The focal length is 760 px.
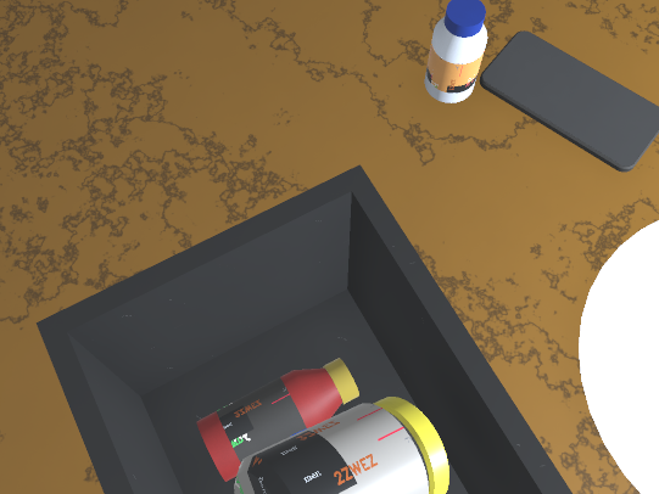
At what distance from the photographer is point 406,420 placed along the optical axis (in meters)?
0.416

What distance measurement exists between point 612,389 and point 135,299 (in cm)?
34.2

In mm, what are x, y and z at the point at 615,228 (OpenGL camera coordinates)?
(229, 15, -609)

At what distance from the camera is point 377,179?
0.627 metres

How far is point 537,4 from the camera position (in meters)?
0.697

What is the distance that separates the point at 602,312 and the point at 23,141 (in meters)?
0.491

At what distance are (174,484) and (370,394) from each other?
0.151 meters

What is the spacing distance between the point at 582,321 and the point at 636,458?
9.9 centimetres

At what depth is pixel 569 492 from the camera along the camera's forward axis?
369 mm

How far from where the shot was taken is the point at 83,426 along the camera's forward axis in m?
0.382

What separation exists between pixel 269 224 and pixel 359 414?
116 millimetres

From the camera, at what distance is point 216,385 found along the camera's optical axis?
0.559 meters

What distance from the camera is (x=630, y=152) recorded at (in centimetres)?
62.6

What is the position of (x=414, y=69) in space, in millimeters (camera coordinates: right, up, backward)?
(76, 157, -670)

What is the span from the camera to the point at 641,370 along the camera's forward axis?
558 mm

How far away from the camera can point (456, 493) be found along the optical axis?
0.529m

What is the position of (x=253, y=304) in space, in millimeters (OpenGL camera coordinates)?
(-51, -39, -512)
